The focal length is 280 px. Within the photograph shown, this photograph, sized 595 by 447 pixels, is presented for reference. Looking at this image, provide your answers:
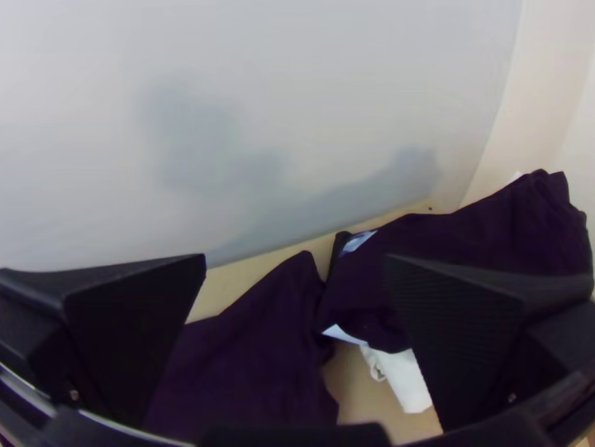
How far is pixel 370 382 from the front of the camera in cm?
28.1

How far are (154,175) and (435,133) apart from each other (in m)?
0.474

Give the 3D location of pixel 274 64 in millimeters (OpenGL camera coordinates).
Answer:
(-25, 175, -279)

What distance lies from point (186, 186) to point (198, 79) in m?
0.142

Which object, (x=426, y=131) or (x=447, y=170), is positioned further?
(x=447, y=170)

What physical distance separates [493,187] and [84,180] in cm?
85.8

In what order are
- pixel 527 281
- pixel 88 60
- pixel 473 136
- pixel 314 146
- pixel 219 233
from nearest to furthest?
1. pixel 527 281
2. pixel 88 60
3. pixel 314 146
4. pixel 219 233
5. pixel 473 136

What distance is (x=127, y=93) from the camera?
235mm

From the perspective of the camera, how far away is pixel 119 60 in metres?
0.206

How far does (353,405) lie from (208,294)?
22.9cm

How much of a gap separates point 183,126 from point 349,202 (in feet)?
1.029

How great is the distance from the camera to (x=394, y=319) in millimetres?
229

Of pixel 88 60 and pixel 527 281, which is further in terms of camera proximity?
pixel 88 60

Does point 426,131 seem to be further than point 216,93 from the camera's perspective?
Yes

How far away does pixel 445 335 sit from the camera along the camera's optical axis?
0.068 metres

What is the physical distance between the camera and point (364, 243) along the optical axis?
0.282m

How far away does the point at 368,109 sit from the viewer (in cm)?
37.3

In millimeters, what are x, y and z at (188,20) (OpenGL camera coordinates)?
(-108, 194, -208)

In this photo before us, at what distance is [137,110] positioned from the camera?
0.833 ft

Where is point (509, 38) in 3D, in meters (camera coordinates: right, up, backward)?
(0.437, 0.356, -0.359)

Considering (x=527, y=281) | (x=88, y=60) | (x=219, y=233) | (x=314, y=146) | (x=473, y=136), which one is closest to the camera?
(x=527, y=281)

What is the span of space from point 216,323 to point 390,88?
0.385 m

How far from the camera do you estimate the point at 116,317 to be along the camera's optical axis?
2.23 inches
